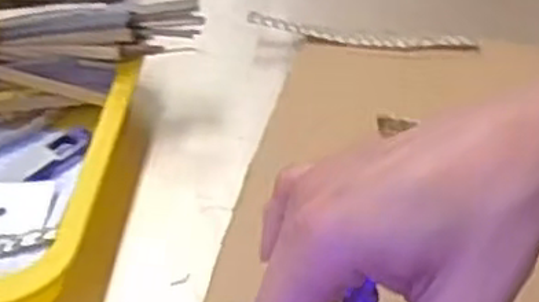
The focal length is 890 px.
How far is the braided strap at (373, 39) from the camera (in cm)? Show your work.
Opposite edges: (247, 21), (479, 49)
True size ≈ 17.8 cm
Apparent size = √((479 − 247)² + (49 − 21)²) = 234 px
Distance from the camera = focal length × true size ÷ apparent size = 890 × 17.8 ÷ 234 = 67.7 cm
